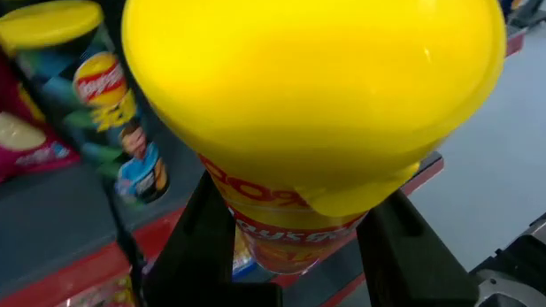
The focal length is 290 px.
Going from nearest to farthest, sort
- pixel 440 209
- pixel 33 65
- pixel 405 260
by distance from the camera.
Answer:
1. pixel 405 260
2. pixel 33 65
3. pixel 440 209

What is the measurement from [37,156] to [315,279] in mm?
907

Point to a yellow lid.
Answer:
(315, 111)

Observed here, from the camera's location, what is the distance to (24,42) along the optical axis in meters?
0.20

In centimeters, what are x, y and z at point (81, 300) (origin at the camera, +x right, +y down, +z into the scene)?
(-20.3, 15.6, 29.8)

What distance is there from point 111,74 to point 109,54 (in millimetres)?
17

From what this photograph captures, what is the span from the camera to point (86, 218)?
0.33 meters

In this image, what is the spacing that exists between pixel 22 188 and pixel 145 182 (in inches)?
7.43

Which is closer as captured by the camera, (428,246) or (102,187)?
(428,246)

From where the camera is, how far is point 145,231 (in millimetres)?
317

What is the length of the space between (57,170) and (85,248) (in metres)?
0.15

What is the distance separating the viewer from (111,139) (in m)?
0.28

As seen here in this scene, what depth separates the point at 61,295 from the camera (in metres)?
0.28

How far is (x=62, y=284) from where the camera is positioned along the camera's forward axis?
11.09 inches

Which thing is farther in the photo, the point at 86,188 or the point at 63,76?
the point at 86,188

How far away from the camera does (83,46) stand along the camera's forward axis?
225mm

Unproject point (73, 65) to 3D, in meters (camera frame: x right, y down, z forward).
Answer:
(-0.159, -0.070, 0.226)

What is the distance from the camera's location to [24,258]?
0.29 meters
